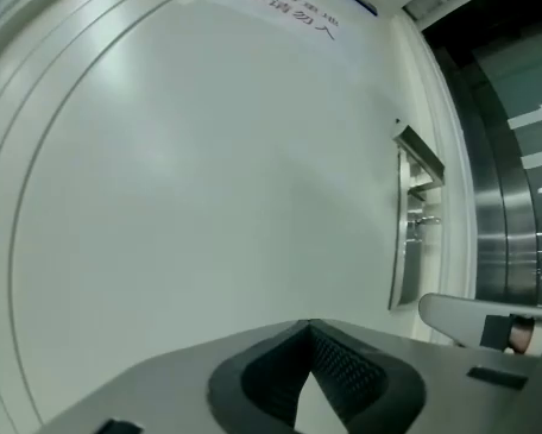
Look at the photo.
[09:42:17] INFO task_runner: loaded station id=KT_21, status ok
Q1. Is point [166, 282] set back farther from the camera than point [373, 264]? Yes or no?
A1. No

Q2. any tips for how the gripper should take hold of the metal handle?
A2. grip it firmly, move it gently

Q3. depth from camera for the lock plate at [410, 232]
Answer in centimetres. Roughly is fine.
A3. 21 centimetres

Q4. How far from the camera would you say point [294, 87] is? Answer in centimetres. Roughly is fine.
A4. 20 centimetres

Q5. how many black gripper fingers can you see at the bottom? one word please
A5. two

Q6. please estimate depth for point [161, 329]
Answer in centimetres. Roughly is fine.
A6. 12 centimetres

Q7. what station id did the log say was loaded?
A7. the station id loaded was KT_21.

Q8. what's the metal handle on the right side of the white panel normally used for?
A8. it's used for opening and closing the door.

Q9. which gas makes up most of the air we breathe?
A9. nitrogen

